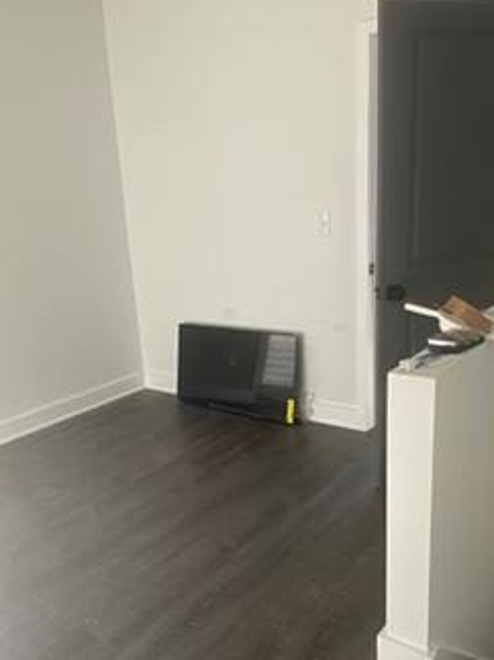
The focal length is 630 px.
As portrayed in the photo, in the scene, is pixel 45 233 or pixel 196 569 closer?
pixel 196 569

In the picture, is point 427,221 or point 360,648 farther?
point 427,221

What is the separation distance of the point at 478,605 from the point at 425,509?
725 mm

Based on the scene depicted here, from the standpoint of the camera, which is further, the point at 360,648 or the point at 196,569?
the point at 196,569

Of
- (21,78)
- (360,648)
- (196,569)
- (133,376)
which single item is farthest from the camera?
(133,376)

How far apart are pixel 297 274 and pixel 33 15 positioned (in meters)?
2.13

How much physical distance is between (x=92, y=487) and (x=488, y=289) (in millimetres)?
2146

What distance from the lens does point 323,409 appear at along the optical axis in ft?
12.5

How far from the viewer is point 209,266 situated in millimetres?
4147

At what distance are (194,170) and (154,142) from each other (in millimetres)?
381

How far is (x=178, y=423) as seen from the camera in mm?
3938

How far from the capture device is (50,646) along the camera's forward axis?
2.03 meters

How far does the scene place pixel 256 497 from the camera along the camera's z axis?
296 cm

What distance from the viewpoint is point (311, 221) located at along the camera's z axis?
365 cm

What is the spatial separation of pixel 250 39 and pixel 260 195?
32.4 inches

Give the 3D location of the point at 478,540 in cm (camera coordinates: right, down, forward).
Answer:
(78, 72, 209)

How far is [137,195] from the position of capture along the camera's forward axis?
437 cm

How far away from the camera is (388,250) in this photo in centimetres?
258

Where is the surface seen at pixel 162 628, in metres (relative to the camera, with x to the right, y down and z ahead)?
(-0.30, 1.04, 2.10)

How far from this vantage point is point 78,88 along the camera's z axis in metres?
4.06

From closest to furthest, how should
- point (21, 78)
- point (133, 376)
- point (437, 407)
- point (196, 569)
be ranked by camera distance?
point (437, 407)
point (196, 569)
point (21, 78)
point (133, 376)

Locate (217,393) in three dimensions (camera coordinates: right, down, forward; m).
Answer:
(-0.20, 0.43, 4.09)

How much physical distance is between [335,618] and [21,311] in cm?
264
